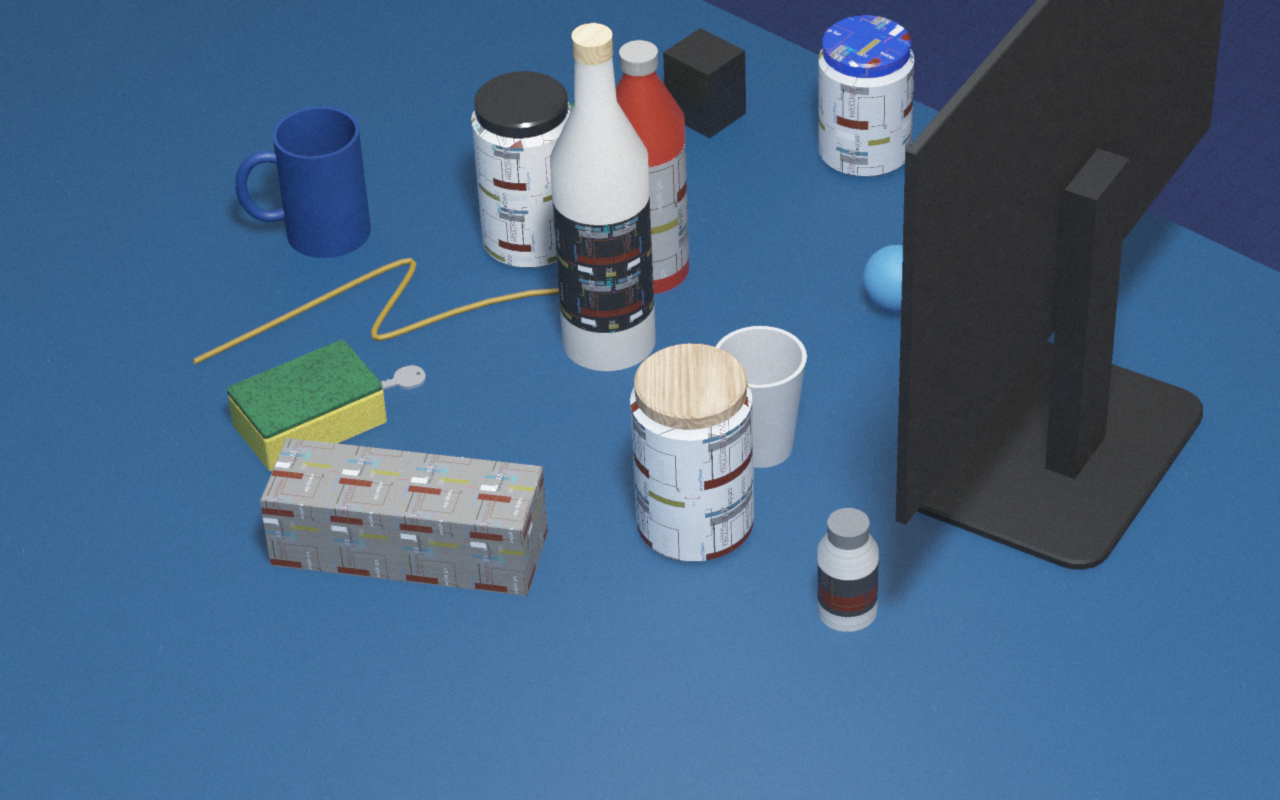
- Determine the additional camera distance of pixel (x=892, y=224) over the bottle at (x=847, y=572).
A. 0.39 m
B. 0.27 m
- A.
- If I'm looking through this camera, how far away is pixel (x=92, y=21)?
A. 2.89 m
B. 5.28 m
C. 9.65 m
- A.
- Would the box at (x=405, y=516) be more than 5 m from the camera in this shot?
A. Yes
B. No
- B.
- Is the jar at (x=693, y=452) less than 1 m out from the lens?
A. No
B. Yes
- A.
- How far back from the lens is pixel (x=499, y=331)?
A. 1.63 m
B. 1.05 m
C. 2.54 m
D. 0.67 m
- C.
